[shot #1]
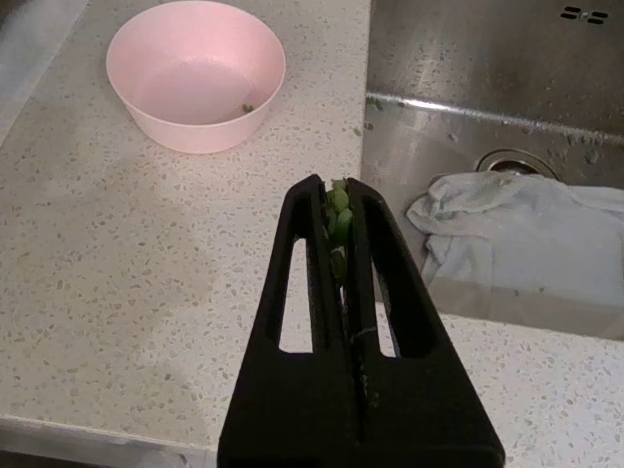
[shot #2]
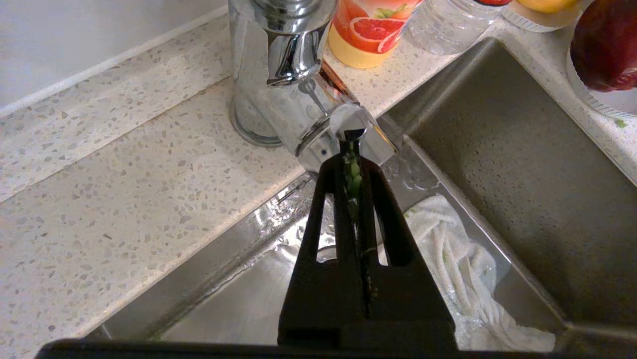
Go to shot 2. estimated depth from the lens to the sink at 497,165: 0.432 m.
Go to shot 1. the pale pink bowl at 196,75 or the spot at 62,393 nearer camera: The spot at 62,393.
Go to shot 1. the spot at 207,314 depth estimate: 0.308 m.
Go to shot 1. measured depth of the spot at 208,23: 0.402 m.
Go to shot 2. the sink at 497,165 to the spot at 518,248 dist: 0.155 m.
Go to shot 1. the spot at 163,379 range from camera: 0.286 m.
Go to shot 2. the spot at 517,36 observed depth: 0.318 m.
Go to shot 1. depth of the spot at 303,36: 0.443 m.
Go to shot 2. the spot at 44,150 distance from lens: 0.196 m.
